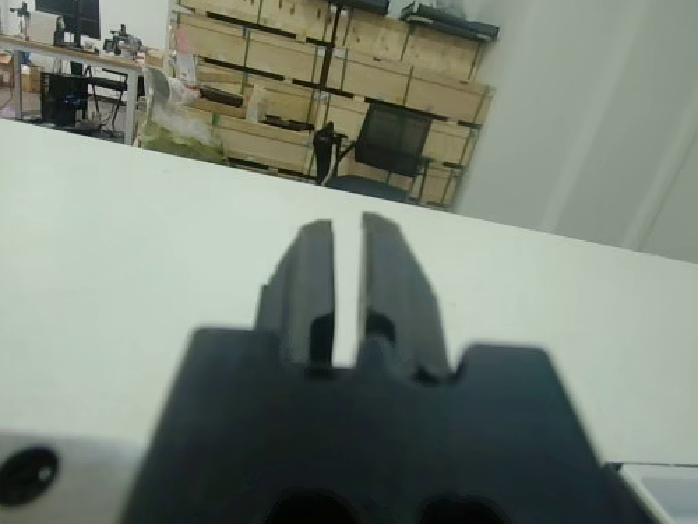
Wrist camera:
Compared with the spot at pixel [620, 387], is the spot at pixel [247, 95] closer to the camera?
no

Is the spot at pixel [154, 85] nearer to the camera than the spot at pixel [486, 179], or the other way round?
the spot at pixel [154, 85]

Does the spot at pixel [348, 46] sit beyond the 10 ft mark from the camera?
no

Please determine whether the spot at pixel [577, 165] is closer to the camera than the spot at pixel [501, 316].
no

